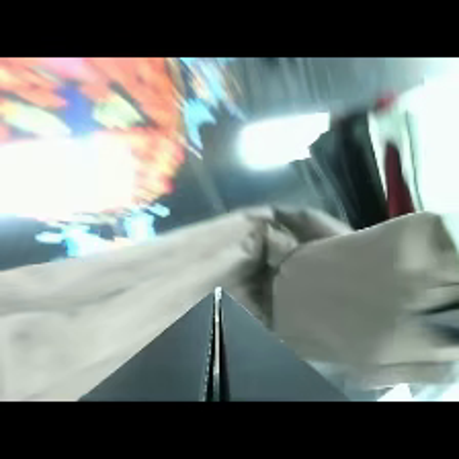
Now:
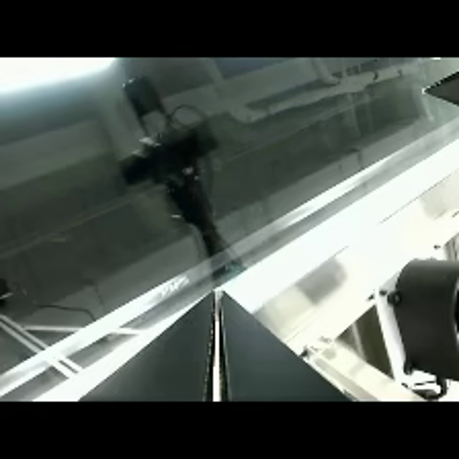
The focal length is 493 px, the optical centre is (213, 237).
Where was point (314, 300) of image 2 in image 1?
out of view
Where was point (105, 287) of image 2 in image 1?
out of view
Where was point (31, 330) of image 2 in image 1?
out of view
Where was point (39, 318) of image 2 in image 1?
out of view
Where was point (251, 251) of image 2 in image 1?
out of view
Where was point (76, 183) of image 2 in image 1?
out of view
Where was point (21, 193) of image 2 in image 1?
out of view
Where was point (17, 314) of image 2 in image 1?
out of view
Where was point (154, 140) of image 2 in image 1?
out of view
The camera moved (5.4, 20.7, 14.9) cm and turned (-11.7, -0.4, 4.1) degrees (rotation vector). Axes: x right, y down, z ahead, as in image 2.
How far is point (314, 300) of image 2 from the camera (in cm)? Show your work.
Match in image 1: out of view, so can't triangulate
Depth by eye ~ 51.0 cm
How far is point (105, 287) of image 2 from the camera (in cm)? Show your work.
Match in image 1: out of view, so can't triangulate
Depth by eye ~ 37.0 cm
